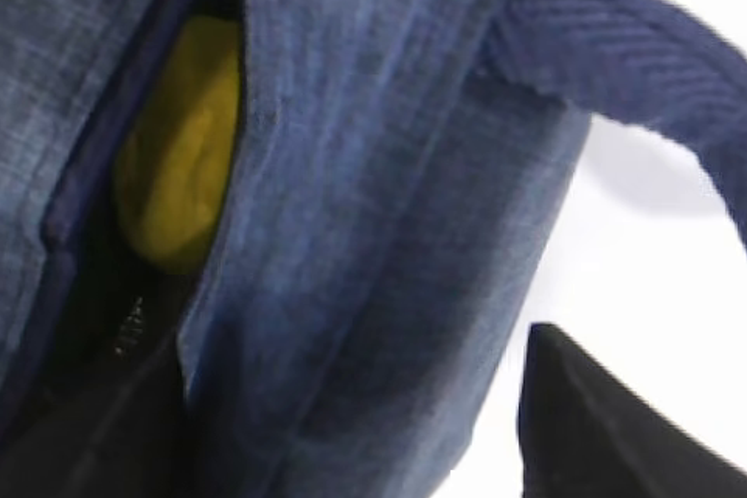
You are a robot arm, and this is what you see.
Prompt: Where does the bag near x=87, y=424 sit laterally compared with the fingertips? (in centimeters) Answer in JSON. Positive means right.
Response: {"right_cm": -3.0}

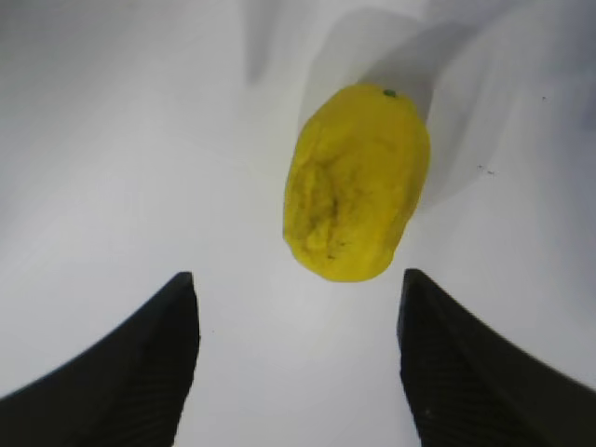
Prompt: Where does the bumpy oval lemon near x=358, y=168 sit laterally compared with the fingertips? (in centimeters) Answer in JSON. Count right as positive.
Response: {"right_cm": 2.1}

